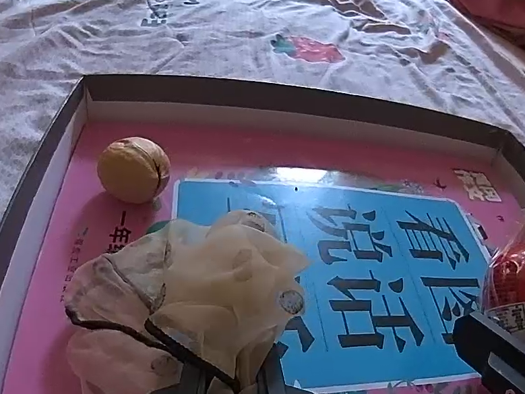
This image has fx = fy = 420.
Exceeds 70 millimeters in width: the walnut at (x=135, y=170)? No
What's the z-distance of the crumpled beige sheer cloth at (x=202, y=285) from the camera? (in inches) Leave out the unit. 4.0
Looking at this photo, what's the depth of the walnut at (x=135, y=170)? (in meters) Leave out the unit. 0.173
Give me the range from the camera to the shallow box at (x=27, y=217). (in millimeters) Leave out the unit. 153
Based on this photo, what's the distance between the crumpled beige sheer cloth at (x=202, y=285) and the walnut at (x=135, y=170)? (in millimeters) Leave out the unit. 91
